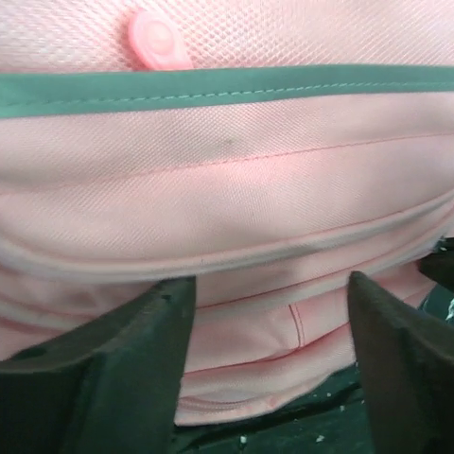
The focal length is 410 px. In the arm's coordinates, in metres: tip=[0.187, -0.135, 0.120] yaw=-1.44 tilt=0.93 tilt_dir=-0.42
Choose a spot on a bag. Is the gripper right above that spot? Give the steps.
Bag: at (242, 142)
Going straight down, the gripper lands at: (262, 277)
Error right in the image ≈ -0.016 m
Error up in the image ≈ 0.047 m
Image right, in the arm's axes = (cos(yaw), sin(yaw)) = (cos(-1.44), sin(-1.44)) = (0.130, -0.991)
Image up, in the arm's axes = (-sin(yaw), cos(yaw)) = (0.991, 0.130)
Move = error right · image right + error up · image up = -0.016 · (0.130, -0.991) + 0.047 · (0.991, 0.130) = (0.044, 0.022) m
New position = tip + move = (0.187, -0.135) + (0.044, 0.022) = (0.231, -0.113) m
Distance to move = √(0.044² + 0.022²) = 0.049 m
Lined up (within 0.02 m)? 0.049 ≥ 0.02, so no
